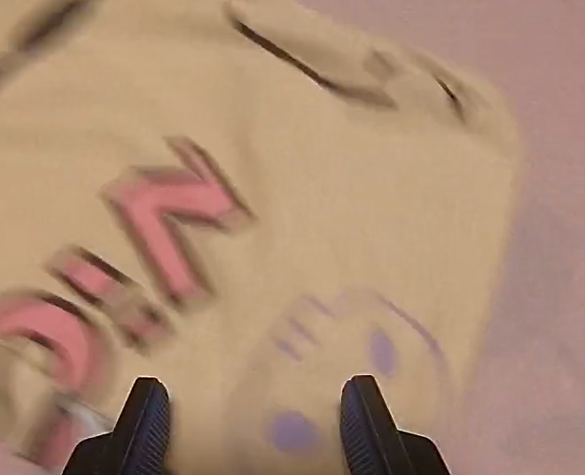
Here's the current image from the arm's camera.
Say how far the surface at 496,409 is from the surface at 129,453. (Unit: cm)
roughly 8.8 cm

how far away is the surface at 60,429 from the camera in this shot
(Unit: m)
roughly 0.104 m

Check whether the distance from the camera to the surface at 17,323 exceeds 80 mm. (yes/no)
yes

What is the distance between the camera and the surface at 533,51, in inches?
roughly 9.0 in

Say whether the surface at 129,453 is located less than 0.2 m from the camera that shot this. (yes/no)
yes

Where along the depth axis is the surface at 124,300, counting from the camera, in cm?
roughly 12.3 cm

